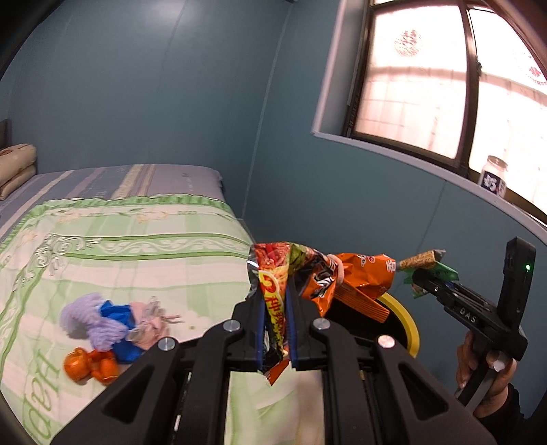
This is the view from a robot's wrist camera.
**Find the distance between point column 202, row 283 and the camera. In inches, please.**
16.1 inches.

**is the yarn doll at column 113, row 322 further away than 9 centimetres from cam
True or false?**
True.

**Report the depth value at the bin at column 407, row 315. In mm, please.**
398 millimetres.

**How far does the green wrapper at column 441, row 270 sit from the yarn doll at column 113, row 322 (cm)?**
43.4 centimetres.

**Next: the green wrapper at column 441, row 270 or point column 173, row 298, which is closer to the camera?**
The green wrapper at column 441, row 270.

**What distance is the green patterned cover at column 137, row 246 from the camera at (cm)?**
46.4 centimetres.

